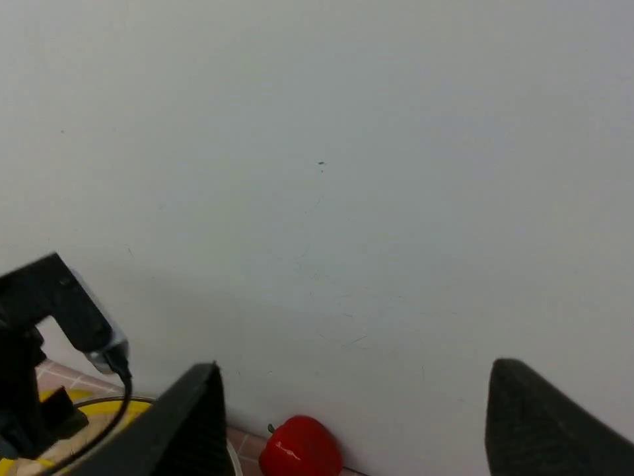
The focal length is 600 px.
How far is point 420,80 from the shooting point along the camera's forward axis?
0.453 meters

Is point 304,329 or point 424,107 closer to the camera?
point 424,107

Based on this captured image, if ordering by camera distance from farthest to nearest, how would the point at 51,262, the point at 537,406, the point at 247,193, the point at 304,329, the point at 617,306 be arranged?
the point at 304,329, the point at 247,193, the point at 617,306, the point at 51,262, the point at 537,406

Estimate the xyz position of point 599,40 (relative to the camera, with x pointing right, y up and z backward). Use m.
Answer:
(0.189, 0.132, -0.399)

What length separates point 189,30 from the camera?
0.494 m

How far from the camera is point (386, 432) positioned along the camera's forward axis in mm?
680

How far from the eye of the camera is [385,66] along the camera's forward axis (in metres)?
0.457

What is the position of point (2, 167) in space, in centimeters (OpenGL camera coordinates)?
(-33.4, 7.5, -65.4)

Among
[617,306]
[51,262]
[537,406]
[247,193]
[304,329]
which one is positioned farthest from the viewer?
[304,329]

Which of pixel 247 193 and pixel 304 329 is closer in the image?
pixel 247 193

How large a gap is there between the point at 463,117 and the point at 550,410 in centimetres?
39.2

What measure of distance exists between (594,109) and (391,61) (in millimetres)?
150

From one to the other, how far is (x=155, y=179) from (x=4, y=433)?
266 millimetres

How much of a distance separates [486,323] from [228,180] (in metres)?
0.276

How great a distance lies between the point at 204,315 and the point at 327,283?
0.545ft

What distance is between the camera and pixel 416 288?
0.560m

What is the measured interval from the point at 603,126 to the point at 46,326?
693 mm

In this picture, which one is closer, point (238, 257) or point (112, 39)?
point (112, 39)

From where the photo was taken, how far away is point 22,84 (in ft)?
1.922

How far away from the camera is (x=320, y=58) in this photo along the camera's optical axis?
1.543 ft

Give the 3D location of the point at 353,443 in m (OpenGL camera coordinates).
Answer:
(0.044, -0.245, -0.708)

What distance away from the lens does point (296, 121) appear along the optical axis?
1.665 ft

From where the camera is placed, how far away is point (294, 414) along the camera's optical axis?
0.717m
